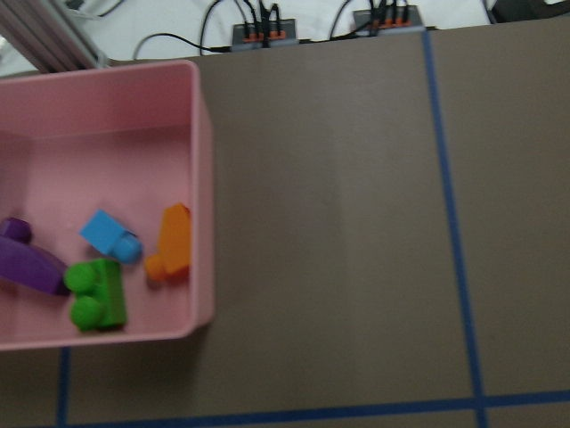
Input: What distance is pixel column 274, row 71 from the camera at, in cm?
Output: 47.2 cm
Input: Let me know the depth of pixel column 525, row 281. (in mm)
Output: 396 mm
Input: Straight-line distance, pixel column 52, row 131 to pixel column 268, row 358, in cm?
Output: 33.6 cm
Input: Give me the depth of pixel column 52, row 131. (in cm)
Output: 45.2 cm
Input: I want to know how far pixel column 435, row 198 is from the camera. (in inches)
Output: 16.6 in
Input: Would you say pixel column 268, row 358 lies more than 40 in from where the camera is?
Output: no
